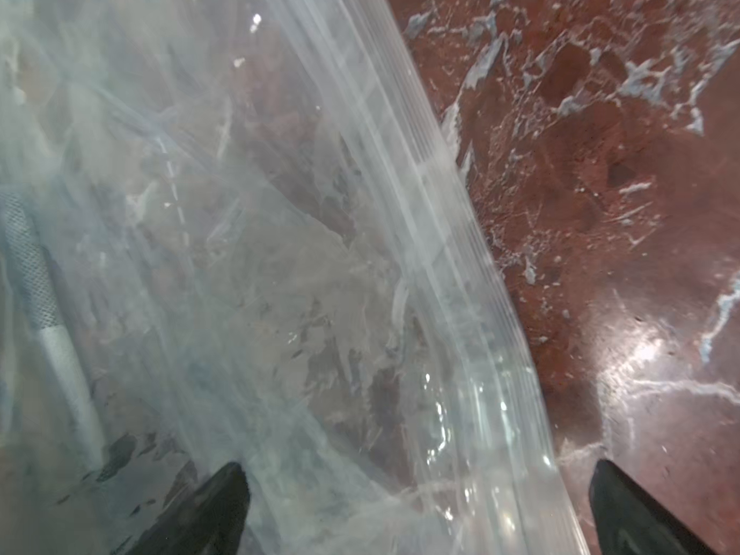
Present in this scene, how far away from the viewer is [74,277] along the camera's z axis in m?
0.23

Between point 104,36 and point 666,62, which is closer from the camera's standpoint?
point 666,62

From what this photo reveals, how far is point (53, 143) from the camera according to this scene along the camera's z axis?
0.733 feet

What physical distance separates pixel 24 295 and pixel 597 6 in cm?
32.0

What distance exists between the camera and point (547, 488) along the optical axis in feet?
0.45

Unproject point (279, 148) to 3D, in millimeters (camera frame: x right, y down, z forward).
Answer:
(-40, -55, 172)

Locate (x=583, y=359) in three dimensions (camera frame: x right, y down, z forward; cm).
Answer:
(8.2, 2.9, 12.9)

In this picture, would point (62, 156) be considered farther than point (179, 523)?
Yes

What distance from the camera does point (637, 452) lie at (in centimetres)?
12.4

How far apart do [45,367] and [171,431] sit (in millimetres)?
90

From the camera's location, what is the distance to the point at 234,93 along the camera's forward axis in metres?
0.18

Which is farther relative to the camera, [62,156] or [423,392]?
[62,156]

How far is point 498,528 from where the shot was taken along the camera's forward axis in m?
0.14

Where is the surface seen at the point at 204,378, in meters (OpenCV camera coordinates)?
(-0.082, 0.048, 0.196)

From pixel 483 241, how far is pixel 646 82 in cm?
7.7

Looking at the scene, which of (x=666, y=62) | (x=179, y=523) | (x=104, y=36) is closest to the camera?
(x=179, y=523)

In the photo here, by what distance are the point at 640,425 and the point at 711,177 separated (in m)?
0.09

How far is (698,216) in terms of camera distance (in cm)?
11.2

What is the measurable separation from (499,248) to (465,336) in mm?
36

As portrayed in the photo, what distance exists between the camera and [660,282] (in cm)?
11.7

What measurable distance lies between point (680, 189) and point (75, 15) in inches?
11.75

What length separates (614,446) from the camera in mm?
126

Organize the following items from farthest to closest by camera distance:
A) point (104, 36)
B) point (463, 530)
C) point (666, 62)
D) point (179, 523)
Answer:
point (104, 36)
point (463, 530)
point (666, 62)
point (179, 523)
